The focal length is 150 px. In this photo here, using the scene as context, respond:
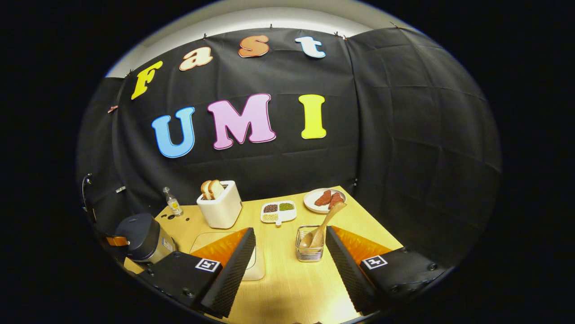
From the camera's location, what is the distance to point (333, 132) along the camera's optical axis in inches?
34.82

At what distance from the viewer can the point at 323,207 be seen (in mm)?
617

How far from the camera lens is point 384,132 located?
75.4 cm

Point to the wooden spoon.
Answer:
(323,225)

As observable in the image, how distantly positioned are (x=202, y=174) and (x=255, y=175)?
32.7 cm

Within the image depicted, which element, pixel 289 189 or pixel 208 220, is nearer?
pixel 208 220

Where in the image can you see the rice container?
(252, 263)

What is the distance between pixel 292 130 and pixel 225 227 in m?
0.679

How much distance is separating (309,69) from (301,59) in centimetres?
10.8

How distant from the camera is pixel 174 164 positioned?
69.1 cm

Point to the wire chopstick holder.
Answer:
(308, 246)

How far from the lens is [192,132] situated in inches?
26.50

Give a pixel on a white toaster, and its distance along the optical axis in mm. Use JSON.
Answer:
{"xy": [220, 207], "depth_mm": 497}

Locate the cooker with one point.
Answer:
(139,236)

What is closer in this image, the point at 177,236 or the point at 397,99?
the point at 177,236

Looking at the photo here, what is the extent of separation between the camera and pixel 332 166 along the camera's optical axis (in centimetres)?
94.4

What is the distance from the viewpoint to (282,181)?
0.883m

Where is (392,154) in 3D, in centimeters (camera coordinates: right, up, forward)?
(65.3, 8.4, 72.6)

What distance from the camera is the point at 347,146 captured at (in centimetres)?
93.5

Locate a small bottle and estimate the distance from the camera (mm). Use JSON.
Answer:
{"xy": [172, 204], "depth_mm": 560}

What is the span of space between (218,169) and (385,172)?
1.052 metres

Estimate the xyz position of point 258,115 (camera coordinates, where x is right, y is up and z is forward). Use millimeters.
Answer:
(-167, 316, 745)

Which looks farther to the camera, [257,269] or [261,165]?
[261,165]
